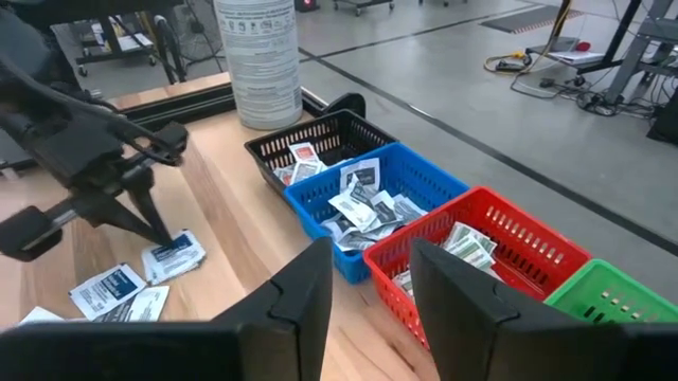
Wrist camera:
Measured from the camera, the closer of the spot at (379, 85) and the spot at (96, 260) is the spot at (96, 260).
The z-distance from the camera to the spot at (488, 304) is six centimetres.
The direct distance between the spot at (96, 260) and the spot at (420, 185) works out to thirty-five centimetres.
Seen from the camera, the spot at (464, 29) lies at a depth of three hundred ninety centimetres.
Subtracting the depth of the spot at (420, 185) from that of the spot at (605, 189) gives one hundred thirty-five centimetres.
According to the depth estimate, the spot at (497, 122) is two hundred twenty-eight centimetres from the camera.
